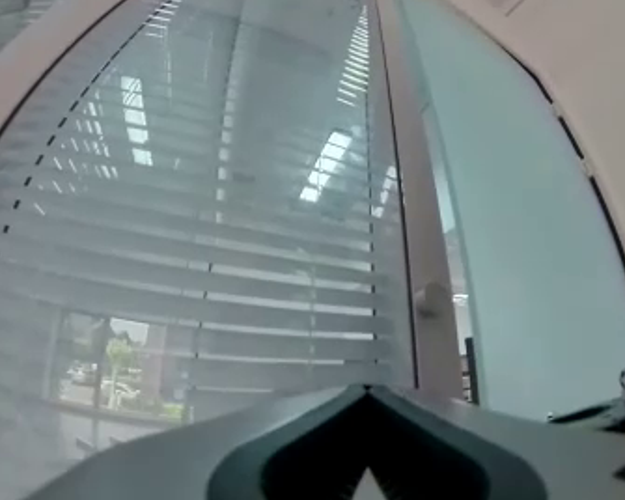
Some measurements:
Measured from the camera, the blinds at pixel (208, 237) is 23 centimeters away.
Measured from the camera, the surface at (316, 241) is 26 centimeters away.
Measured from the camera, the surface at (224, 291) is 22 centimeters away.
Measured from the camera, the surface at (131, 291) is 20 centimeters away.
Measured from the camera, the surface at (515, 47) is 93 centimeters away.
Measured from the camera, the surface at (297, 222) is 26 centimeters away.
